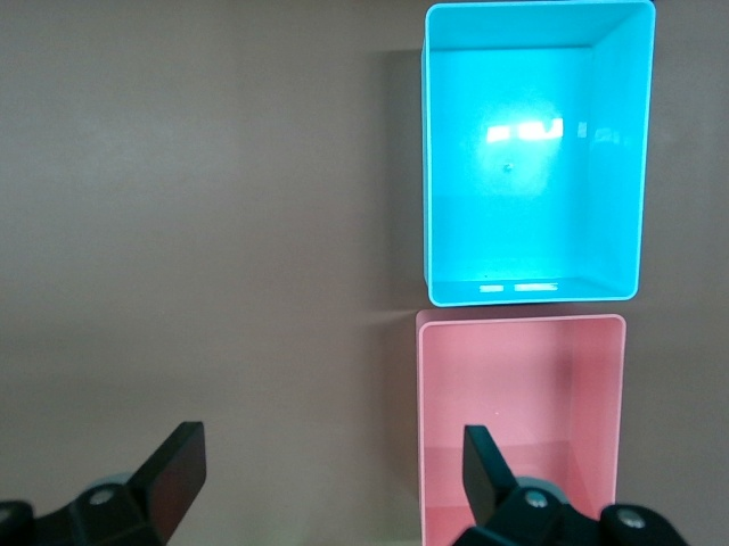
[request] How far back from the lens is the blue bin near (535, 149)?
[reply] 57.1 cm
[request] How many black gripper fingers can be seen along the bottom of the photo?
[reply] There are two black gripper fingers.
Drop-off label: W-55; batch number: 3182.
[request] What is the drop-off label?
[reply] The drop-off label is W-55.
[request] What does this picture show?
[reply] It shows an empty blue plastic bin and an empty pink plastic bin side by side on a plain grey-brown surface, with black gripper fingers at the bottom edge.
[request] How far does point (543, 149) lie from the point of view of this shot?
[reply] 57.1 cm
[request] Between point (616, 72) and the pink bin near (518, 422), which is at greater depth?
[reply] the pink bin near (518, 422)
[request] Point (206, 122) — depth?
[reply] 55.9 cm
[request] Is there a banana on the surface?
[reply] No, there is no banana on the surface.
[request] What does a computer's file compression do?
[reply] It makes files take up less space.
